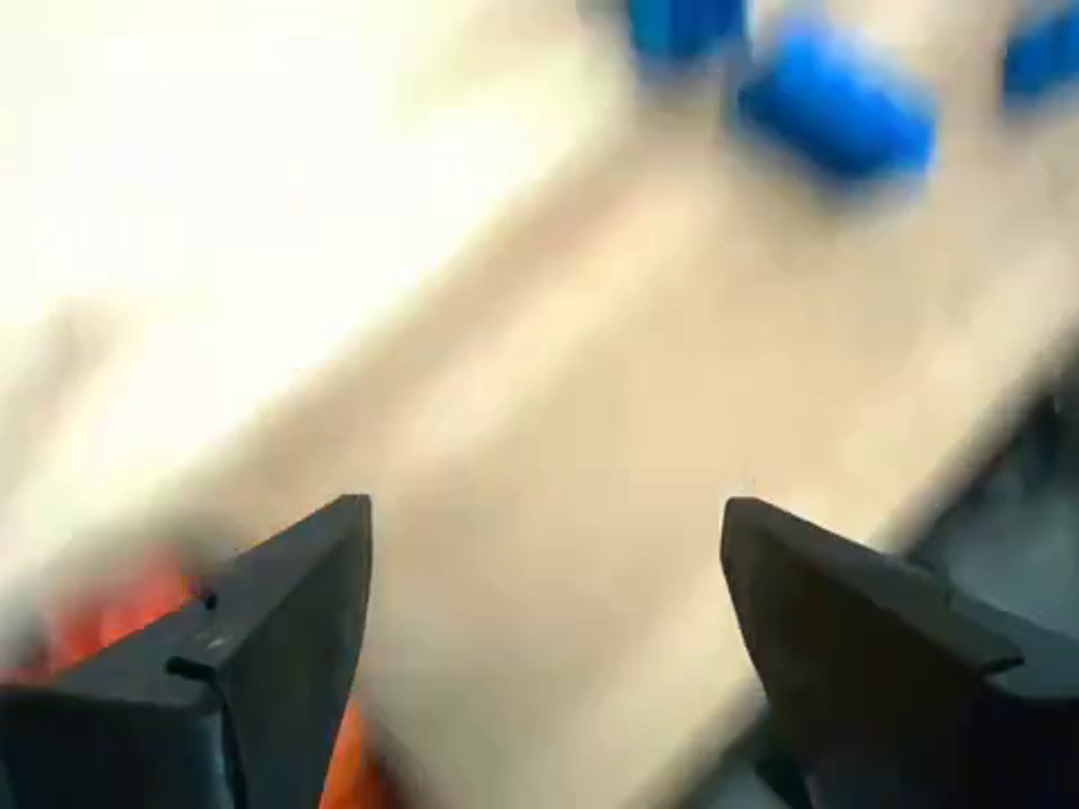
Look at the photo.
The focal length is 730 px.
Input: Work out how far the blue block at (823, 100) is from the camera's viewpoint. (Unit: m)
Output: 0.230 meters
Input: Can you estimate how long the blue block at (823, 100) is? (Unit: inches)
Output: 2.5 inches
